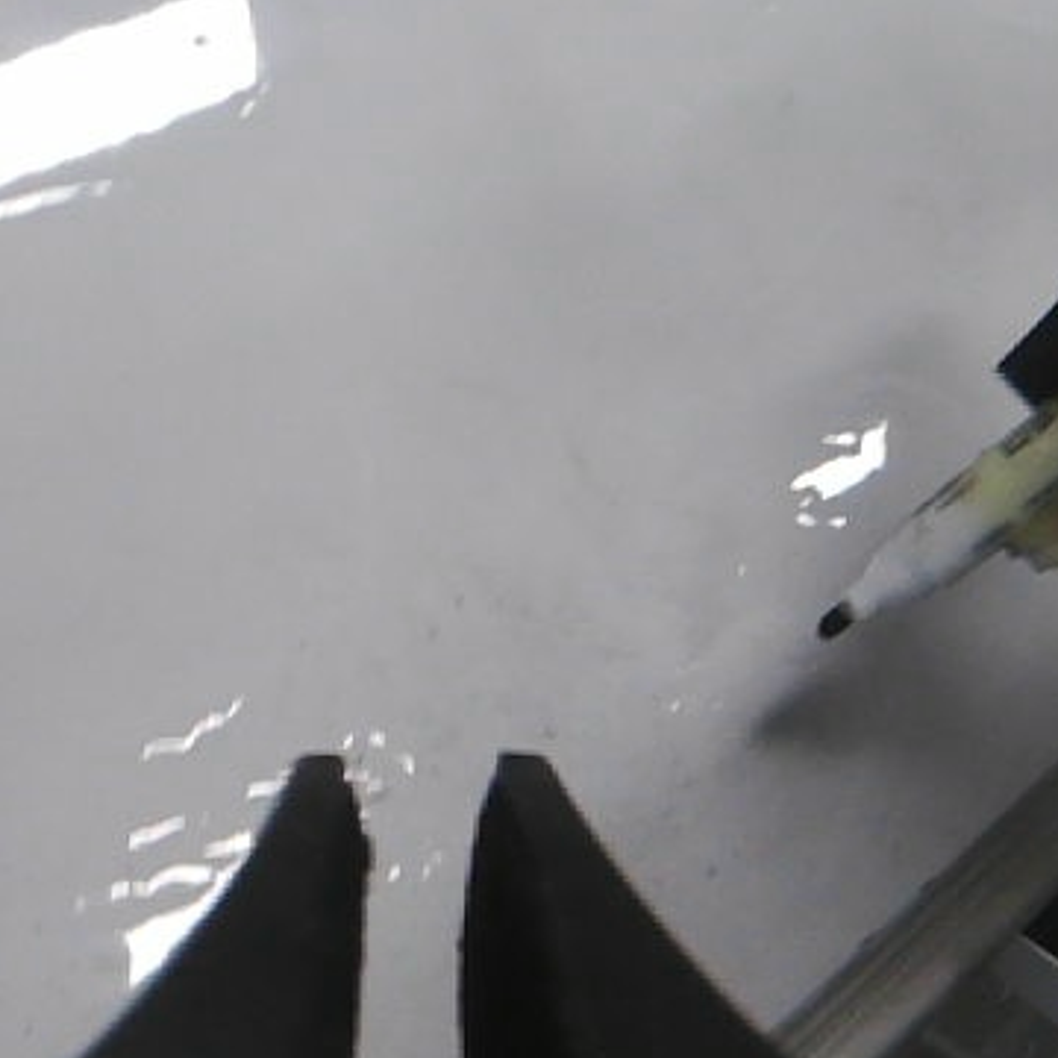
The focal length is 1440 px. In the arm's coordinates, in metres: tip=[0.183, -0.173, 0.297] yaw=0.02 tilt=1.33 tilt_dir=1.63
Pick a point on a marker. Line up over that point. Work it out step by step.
Marker: pixel (962, 527)
Going straight down, the gripper lands at: (413, 859)
Offset right in the picture ~ 0.094 m
Offset up in the picture ~ 0.137 m
Picture right, in the arm's axes = (cos(yaw), sin(yaw)) = (cos(0.02), sin(0.02)) = (1.000, 0.020)
Picture up, in the arm's axes = (-sin(yaw), cos(yaw)) = (-0.020, 1.000)
Move = offset right * picture right + offset up * picture up = 0.094 * (1.000, 0.020) + 0.137 * (-0.020, 1.000) = (0.091, 0.139) m
Goal = tip + move = (0.183, -0.173) + (0.091, 0.139) = (0.274, -0.034) m
Length of the move = sqrt(0.091**2 + 0.139**2) = 0.166 m
Lined up before moving (within 0.02 m)? 0.166 >= 0.02, so no
